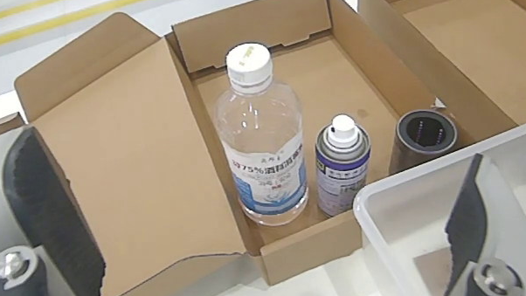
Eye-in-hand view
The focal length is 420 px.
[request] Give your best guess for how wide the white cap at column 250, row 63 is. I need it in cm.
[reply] approx. 3.0cm
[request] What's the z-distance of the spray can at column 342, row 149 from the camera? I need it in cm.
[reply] approx. 32.8cm
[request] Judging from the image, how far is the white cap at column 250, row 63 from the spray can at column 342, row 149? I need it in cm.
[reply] approx. 10.6cm
